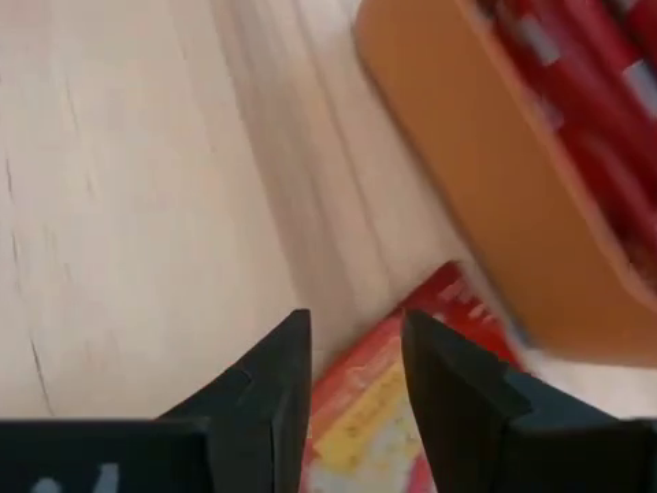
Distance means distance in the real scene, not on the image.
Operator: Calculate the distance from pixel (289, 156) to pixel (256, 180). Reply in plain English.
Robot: Measured point to point, pixel (289, 156) and pixel (256, 180) are 2.2 cm apart.
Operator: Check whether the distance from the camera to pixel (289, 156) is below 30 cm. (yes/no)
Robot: Yes.
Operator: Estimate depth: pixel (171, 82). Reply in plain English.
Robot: The distance from the camera to pixel (171, 82) comes out to 19.0 cm.
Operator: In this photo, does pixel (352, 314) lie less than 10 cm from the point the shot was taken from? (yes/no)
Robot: No.
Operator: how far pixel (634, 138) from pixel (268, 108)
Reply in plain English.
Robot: Measured point to point, pixel (634, 138) and pixel (268, 108) are 17.5 cm apart.
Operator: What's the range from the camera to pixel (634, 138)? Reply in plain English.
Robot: In camera coordinates, pixel (634, 138) has a depth of 21.3 cm.
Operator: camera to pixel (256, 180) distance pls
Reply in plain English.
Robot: In this image, the depth of pixel (256, 180) is roughly 19.6 cm.
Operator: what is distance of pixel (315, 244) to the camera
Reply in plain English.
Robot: Pixel (315, 244) sits 20.0 cm from the camera.
